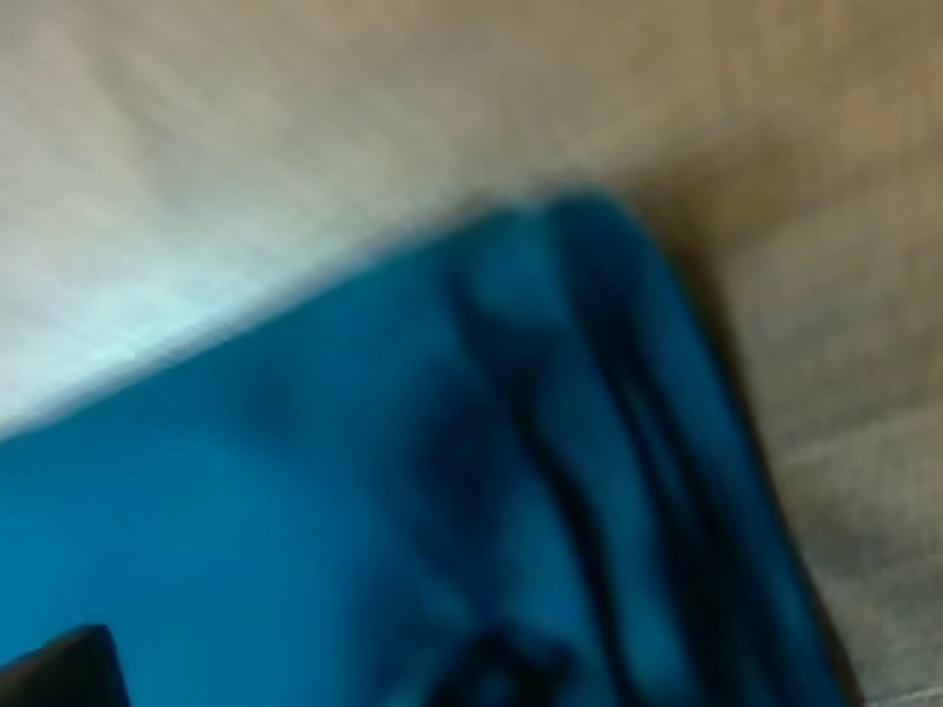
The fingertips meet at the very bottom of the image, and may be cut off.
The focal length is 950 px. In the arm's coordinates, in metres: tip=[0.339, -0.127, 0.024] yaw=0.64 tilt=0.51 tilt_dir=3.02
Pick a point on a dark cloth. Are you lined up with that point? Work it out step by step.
Dark cloth: at (410, 527)
Where the gripper would land: (690, 569)
Gap right in the image ~ -0.046 m
Gap up in the image ~ 0.000 m
Image right, in the arm's axes = (cos(yaw), sin(yaw)) = (cos(0.64), sin(0.64)) = (0.802, 0.597)
Image up, in the arm's axes = (-sin(yaw), cos(yaw)) = (-0.597, 0.802)
Move = gap right * image right + gap up * image up = -0.046 * (0.802, 0.597) + 0.000 * (-0.597, 0.802) = (-0.037, -0.027) m
New position = tip + move = (0.339, -0.127) + (-0.037, -0.027) = (0.302, -0.154) m
Distance to move = sqrt((-0.037)**2 + (-0.027)**2) = 0.046 m
Lined up (within 0.02 m)? 0.046 >= 0.02, so no
